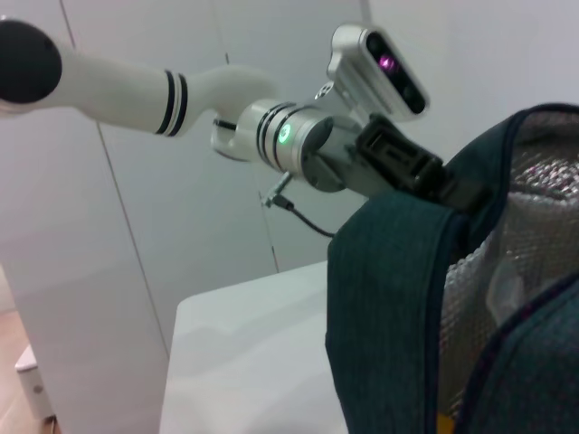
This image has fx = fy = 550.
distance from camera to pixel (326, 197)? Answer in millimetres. 1525 millimetres
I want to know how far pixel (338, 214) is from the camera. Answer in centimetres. 153.8 centimetres
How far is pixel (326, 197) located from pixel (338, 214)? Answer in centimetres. 6.1 centimetres
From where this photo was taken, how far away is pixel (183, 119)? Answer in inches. 20.4 inches
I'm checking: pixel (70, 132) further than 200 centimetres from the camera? no
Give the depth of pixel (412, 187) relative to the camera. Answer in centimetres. 30.4 centimetres
